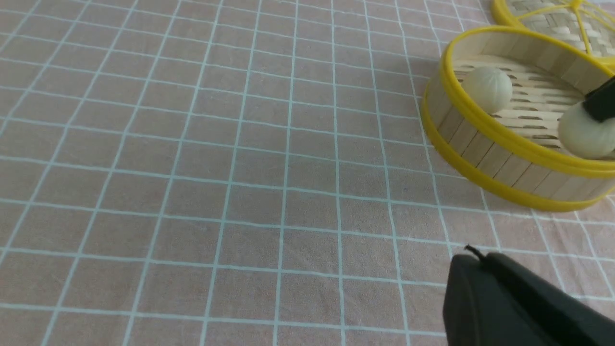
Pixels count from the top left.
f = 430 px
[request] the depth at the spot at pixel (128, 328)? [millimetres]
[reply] roughly 287 mm
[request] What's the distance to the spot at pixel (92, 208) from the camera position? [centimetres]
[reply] roughly 33.9 cm
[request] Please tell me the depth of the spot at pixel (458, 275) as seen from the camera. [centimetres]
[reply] roughly 10.6 cm
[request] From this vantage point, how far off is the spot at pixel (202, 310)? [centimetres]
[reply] roughly 30.3 cm
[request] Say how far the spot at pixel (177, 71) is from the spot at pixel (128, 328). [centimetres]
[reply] roughly 27.3 cm
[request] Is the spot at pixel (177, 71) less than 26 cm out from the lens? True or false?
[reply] false
